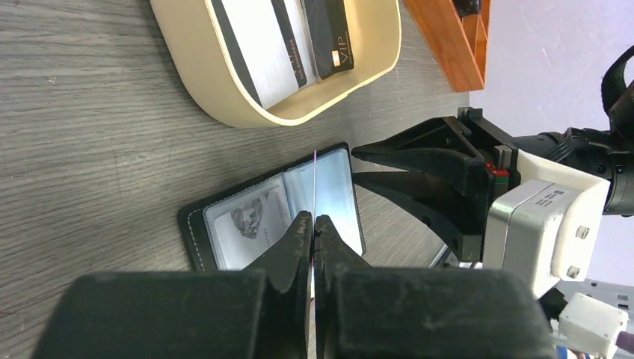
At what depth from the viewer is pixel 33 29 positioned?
0.367 feet

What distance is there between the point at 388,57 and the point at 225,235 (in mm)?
186

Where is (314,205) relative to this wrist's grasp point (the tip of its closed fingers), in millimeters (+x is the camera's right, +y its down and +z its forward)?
(1, 0, 89)

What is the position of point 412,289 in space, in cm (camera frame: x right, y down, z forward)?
(1.0, 1.1, 3.3)

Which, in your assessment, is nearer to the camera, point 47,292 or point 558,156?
point 47,292

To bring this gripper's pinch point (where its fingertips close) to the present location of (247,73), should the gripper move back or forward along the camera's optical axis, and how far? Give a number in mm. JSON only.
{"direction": "forward", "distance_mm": 21}

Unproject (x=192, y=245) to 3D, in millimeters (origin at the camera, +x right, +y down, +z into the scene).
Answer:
(-62, 32, 162)

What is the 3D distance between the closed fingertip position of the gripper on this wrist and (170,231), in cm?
6.8

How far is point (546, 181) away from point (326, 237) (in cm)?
11.0

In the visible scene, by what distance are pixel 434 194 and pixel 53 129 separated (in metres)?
0.221

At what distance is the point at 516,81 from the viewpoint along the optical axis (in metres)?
0.621

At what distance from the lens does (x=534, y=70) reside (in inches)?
23.66

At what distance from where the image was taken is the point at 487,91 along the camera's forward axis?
0.653 metres

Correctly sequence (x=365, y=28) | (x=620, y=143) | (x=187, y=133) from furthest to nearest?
(x=365, y=28)
(x=620, y=143)
(x=187, y=133)

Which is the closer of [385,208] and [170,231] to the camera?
[170,231]

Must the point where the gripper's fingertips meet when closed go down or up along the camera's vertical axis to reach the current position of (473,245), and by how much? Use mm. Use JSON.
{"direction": "down", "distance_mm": 21}

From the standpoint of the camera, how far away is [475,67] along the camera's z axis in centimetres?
47.7

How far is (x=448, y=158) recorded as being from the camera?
198mm

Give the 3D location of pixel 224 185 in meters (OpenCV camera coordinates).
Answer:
(-0.051, 0.002, 0.179)

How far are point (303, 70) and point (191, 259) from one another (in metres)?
0.134

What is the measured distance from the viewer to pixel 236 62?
165 mm

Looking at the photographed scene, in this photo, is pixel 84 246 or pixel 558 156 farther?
pixel 558 156

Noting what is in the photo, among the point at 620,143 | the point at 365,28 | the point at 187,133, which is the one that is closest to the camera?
the point at 187,133

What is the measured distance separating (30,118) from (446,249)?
558mm

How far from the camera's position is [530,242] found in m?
0.126

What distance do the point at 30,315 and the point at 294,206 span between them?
0.143m

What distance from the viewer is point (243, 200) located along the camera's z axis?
18.7cm
